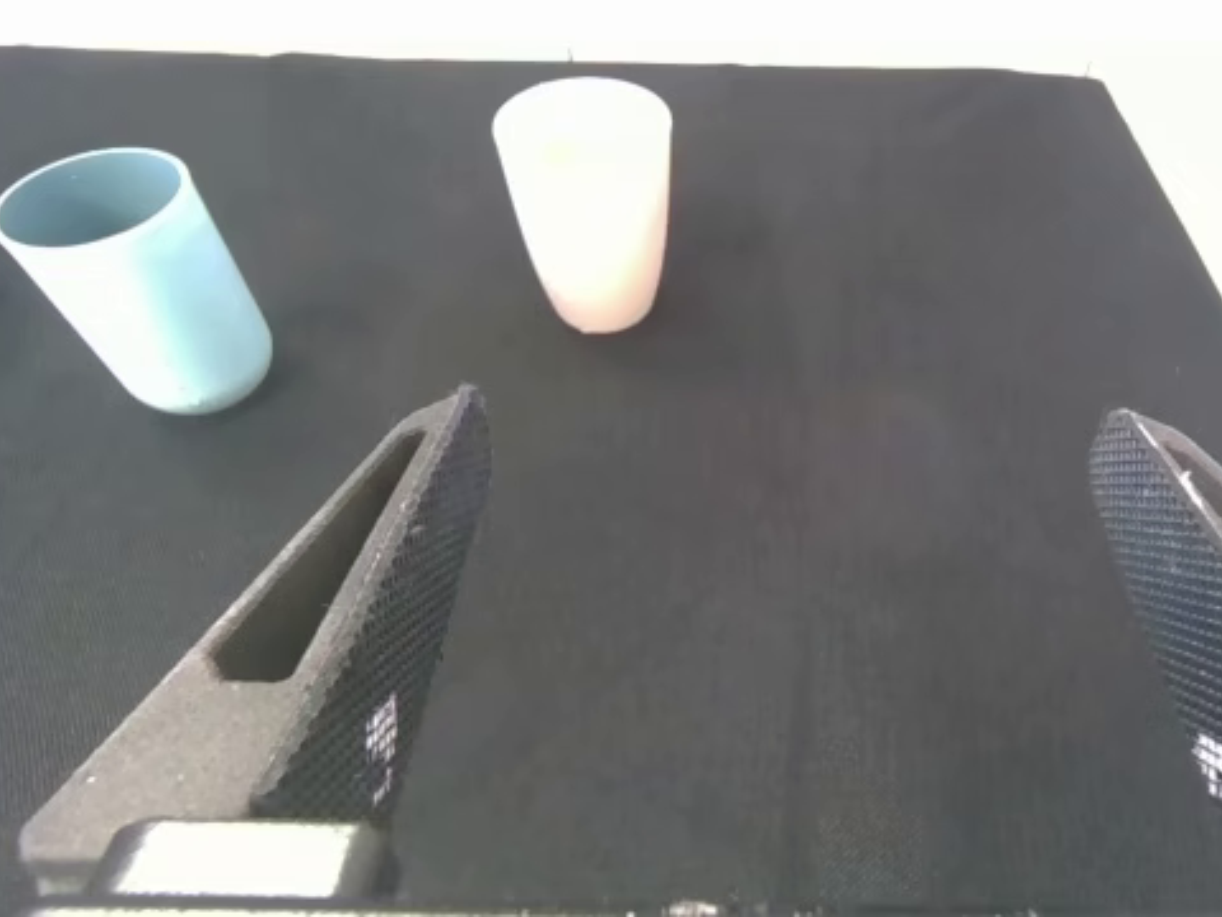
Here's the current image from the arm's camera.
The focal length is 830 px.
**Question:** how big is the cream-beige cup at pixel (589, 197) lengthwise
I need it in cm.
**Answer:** 12.7 cm

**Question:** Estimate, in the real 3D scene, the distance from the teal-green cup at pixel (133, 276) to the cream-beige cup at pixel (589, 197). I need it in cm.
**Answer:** 19.5 cm

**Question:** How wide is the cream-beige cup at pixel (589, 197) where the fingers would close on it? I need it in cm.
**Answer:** 7.4 cm

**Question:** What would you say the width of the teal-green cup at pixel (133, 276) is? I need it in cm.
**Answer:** 7.6 cm

